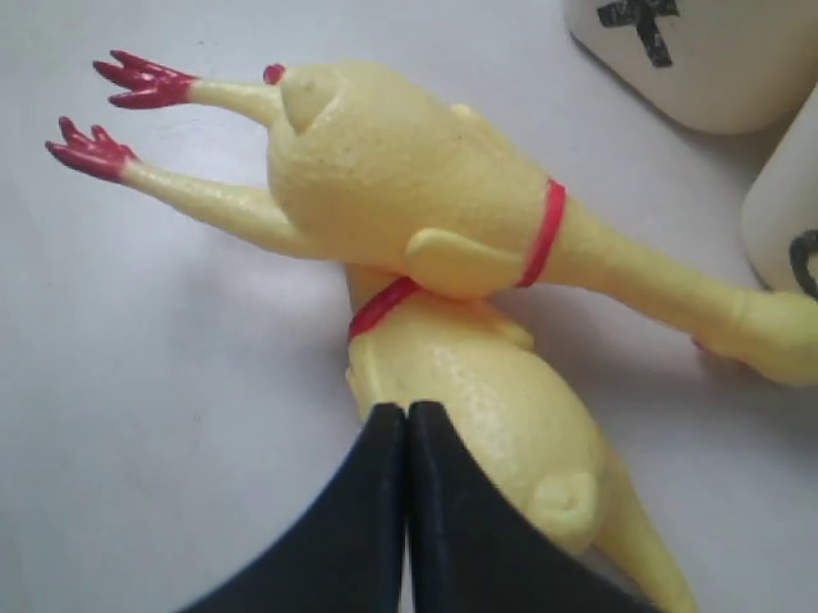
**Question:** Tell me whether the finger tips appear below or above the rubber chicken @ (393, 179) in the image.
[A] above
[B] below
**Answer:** [B] below

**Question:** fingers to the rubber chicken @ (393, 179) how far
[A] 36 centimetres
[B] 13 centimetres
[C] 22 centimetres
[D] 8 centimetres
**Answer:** [B] 13 centimetres

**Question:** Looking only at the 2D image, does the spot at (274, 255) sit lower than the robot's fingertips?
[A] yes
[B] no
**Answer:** [B] no

